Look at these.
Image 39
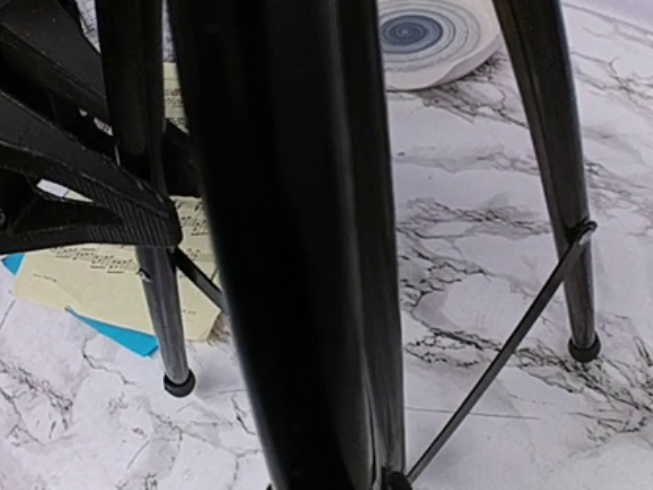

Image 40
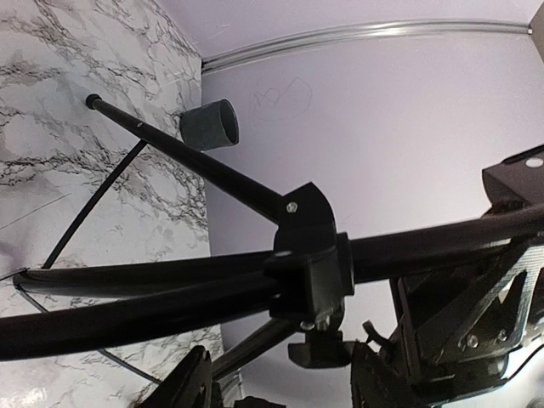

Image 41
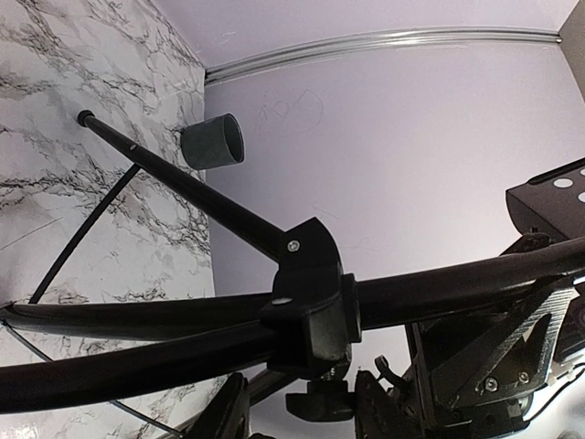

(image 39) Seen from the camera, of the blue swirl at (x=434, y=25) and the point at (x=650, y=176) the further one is the blue swirl at (x=434, y=25).
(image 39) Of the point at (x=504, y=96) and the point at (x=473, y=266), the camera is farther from the point at (x=504, y=96).
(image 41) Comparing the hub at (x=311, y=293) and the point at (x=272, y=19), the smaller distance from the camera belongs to the hub at (x=311, y=293).
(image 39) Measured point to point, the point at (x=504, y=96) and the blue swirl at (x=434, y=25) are 117 millimeters apart.
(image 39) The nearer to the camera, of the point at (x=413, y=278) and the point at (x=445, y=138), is the point at (x=413, y=278).
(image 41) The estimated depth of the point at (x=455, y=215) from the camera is 555 millimeters.
